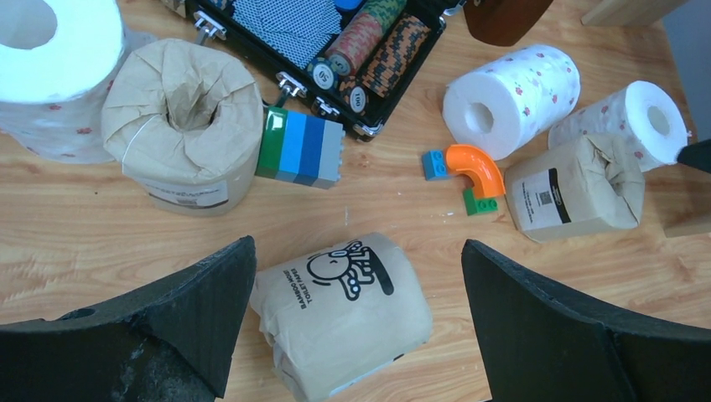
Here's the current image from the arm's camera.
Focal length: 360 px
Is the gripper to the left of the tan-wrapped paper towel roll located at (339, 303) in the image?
nope
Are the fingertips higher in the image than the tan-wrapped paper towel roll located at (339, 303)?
yep
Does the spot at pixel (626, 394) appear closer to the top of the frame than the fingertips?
nope
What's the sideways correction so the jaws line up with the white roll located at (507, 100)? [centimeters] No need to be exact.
15cm right
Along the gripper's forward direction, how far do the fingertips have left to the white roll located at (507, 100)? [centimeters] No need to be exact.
24cm
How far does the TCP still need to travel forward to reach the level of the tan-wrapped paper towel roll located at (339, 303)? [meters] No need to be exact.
0.03m
